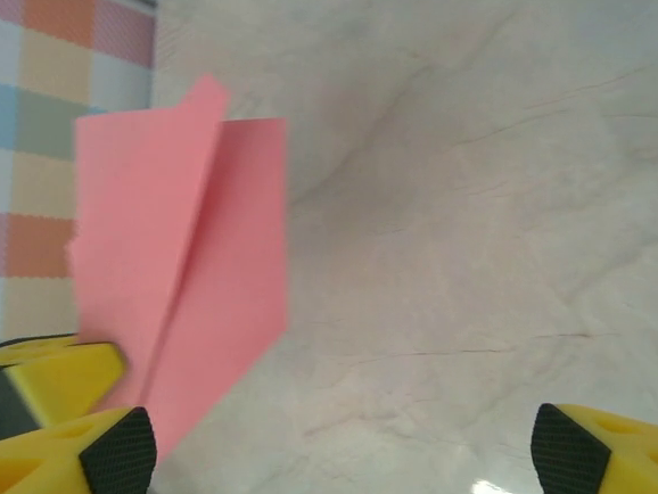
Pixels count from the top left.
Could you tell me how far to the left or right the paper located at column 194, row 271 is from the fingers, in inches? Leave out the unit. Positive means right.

-2.5

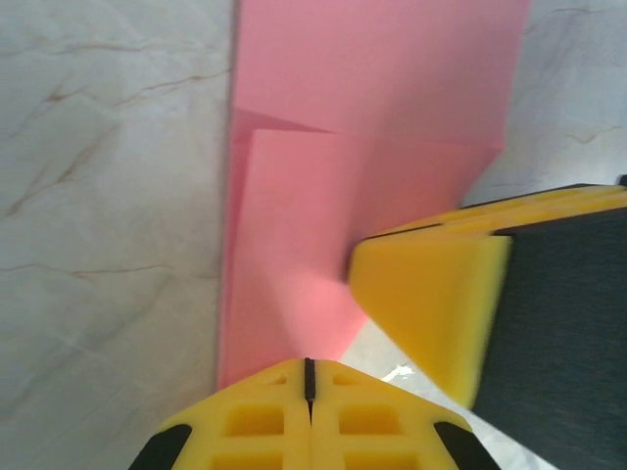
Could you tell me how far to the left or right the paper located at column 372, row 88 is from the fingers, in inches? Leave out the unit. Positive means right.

0.6

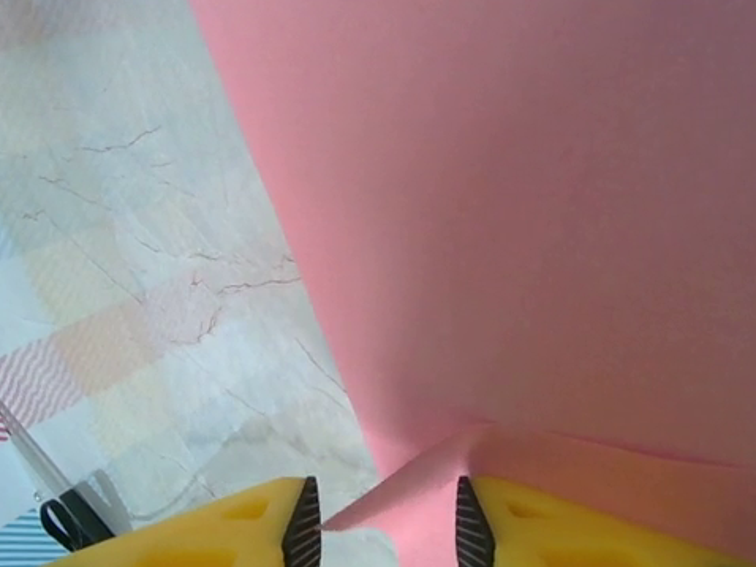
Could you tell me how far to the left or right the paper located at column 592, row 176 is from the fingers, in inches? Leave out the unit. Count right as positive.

0.7

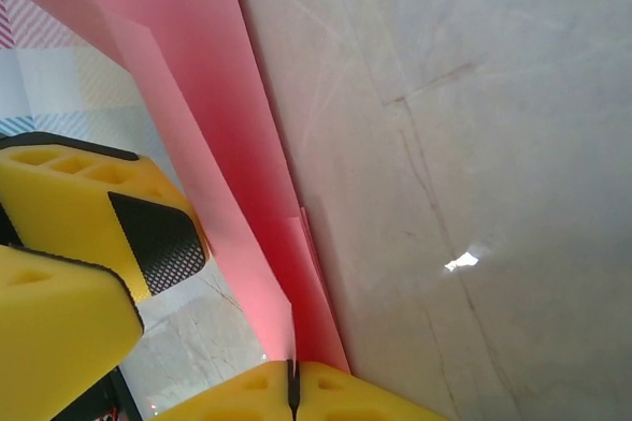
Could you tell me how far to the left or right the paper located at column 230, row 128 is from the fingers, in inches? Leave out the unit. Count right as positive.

-0.5

